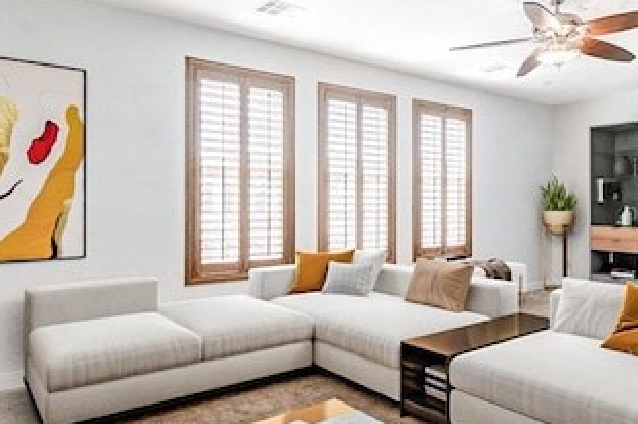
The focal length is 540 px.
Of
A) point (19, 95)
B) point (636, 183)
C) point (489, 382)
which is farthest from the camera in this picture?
point (636, 183)

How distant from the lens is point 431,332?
3367 millimetres

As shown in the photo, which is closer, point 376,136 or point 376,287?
point 376,287

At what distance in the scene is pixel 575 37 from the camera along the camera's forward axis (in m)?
3.28

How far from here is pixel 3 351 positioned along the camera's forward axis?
4.25m

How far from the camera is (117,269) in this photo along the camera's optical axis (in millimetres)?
4660

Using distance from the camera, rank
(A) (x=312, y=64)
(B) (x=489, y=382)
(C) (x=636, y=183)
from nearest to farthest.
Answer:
(B) (x=489, y=382) < (A) (x=312, y=64) < (C) (x=636, y=183)

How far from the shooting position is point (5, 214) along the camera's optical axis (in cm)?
427

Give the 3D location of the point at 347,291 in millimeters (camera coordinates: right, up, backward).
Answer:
(295, -678, -4653)

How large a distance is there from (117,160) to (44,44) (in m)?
0.93

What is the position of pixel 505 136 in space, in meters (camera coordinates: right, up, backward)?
(2.61, 1.06, -7.10)

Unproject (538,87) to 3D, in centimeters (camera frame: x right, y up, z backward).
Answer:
(280, 159, -641)

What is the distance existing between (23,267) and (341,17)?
9.69 feet

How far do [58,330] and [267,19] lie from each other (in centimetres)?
272

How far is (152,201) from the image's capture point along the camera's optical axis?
4784 mm

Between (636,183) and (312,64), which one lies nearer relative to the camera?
(312,64)

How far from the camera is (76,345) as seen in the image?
3406 millimetres

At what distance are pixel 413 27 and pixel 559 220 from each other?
397 centimetres

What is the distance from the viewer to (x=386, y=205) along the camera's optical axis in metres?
6.04

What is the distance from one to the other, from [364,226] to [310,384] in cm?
236

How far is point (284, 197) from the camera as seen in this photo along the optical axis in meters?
5.37

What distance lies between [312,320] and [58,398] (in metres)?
1.58

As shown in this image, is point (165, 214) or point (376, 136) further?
point (376, 136)
